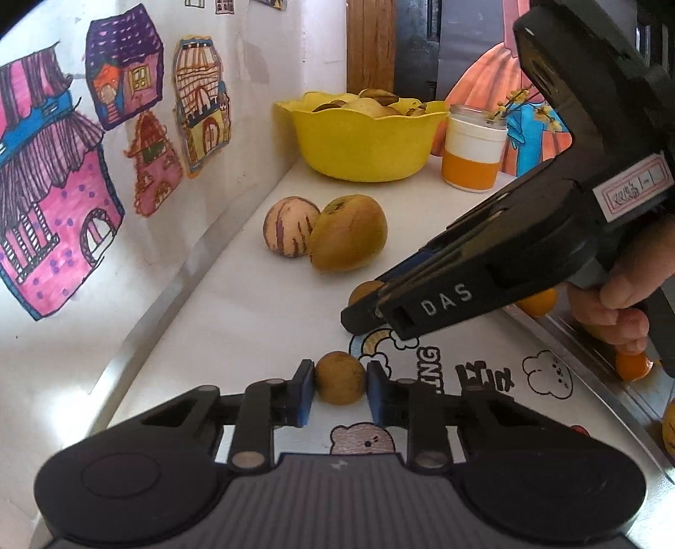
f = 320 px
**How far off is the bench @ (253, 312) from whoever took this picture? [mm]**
198

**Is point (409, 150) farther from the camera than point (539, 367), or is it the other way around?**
point (409, 150)

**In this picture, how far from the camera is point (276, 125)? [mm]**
331

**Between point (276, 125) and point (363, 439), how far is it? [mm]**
344

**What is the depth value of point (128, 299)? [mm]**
137

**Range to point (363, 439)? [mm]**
138

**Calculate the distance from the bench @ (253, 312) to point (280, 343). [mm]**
32

